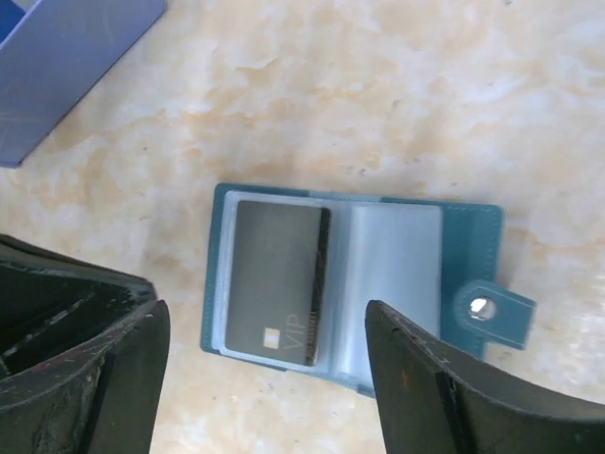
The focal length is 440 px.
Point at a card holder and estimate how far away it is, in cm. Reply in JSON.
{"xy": [403, 252], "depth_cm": 19.5}
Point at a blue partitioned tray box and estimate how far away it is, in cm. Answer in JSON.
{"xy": [29, 55], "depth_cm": 24.4}
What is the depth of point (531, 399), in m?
0.070
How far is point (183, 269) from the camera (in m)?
0.280
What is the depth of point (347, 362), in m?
0.223
